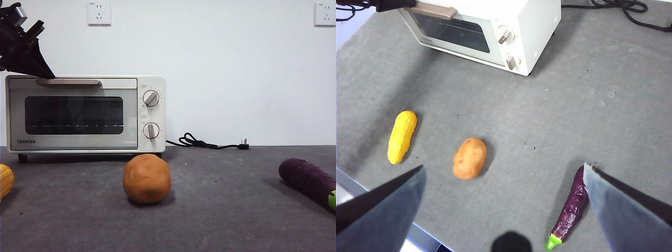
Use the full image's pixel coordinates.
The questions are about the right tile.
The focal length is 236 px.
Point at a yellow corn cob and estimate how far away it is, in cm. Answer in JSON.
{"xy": [402, 136], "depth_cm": 55.6}
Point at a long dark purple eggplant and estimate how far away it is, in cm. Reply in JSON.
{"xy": [572, 207], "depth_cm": 42.0}
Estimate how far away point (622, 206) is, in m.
0.080
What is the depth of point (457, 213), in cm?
8.0
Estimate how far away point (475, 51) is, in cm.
59.6
